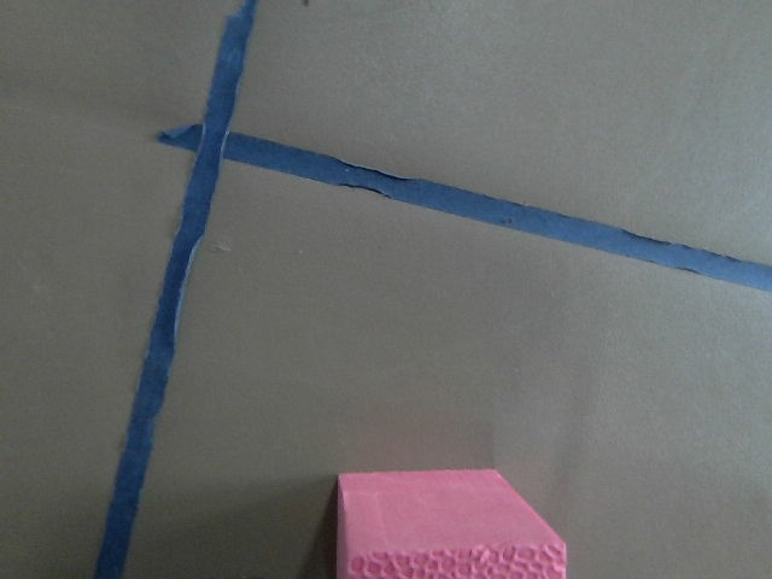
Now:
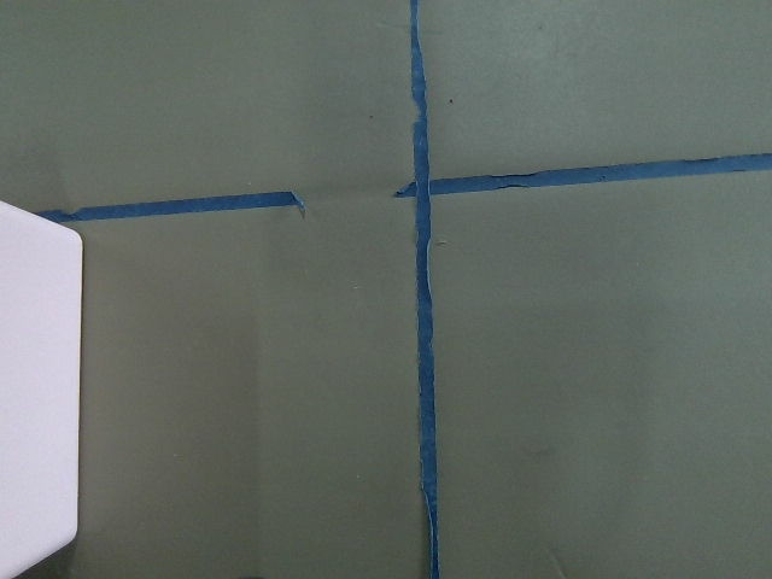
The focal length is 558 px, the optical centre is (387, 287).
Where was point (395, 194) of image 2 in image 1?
[158, 136]
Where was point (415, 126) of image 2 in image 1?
[230, 22]
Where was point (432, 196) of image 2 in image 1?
[225, 161]
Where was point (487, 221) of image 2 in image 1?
[310, 235]
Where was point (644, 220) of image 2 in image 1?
[547, 305]
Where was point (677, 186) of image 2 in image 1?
[605, 267]
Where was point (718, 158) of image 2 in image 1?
[670, 243]
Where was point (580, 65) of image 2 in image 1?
[528, 26]
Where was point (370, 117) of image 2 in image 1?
out of view
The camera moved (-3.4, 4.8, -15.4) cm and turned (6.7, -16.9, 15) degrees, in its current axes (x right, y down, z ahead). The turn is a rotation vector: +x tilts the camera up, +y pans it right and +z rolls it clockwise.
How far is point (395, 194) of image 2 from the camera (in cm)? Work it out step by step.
Match in image 1: (158, 136)
Lens distortion: small
With the camera's turn undone = (158, 136) rotated by (-6.7, 16.9, -15) degrees = (315, 250)
Disparity in x = 315 − 395 = -80 px
Pixels from centre = 315 − 387 = -72 px
Depth = (focal length × move right − pixels from centre × move ahead) / disparity = (558 × (-3.4) − (-72) × (-15.4)) / (-80) = (-1897.2 − 1108.8) / (-80) = -3006 / (-80) = 37.6 cm
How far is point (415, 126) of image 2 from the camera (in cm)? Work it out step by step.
Match in image 1: (230, 22)
Lens distortion: small
With the camera's turn undone = (230, 22) rotated by (-6.7, 16.9, -15) degrees = (351, 133)
Disparity in x = 351 − 415 = -64 px
Pixels from centre = 351 − 387 = -36 px
Depth = (focal length × move right − pixels from centre × move ahead) / disparity = (558 × (-3.4) − (-36) × (-15.4)) / (-64) = (-1897.2 − 554.4) / (-64) = -2451.6 / (-64) = 38.3 cm
